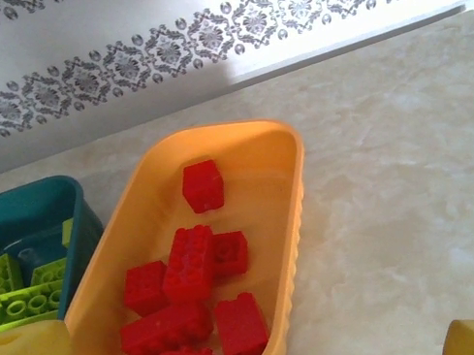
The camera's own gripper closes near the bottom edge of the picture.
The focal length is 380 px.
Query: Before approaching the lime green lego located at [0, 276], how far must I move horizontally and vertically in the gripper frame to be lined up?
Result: Left by 25.9 cm and down by 16.8 cm.
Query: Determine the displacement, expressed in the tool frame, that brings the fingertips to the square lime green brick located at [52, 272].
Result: Left by 20.6 cm, down by 16.4 cm and forward by 24.5 cm.
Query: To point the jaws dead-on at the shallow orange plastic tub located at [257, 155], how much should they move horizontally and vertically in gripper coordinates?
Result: Right by 0.2 cm and down by 5.8 cm.
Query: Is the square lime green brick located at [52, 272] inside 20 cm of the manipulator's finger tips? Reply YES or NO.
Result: NO.
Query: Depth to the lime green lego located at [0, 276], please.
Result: About 38.3 cm.
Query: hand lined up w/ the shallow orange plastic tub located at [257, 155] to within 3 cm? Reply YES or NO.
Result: NO.
